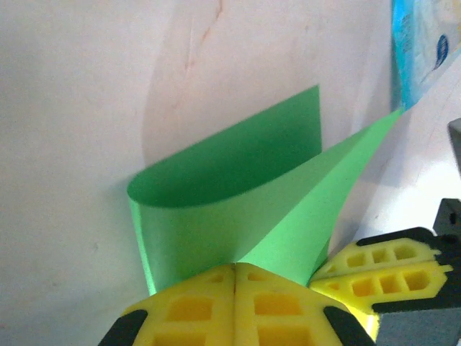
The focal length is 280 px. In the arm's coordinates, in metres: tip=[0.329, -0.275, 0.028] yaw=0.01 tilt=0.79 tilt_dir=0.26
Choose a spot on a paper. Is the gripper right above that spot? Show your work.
Paper: pixel (238, 209)
Spot straight below the gripper: (214, 264)
Offset right in the image ≈ 0.009 m
Offset up in the image ≈ 0.019 m
Image right, in the arm's axes = (cos(yaw), sin(yaw)) = (cos(0.01), sin(0.01)) = (1.000, 0.010)
Image up, in the arm's axes = (-sin(yaw), cos(yaw)) = (-0.010, 1.000)
Move = offset right × image right + offset up × image up = 0.009 × (1.000, 0.010) + 0.019 × (-0.010, 1.000) = (0.009, 0.019) m
New position = tip + move = (0.329, -0.275) + (0.009, 0.019) = (0.338, -0.256) m
Length of the move = √(0.009² + 0.019²) = 0.021 m
Lined up (within 0.02 m)? 0.021 ≥ 0.02, so no
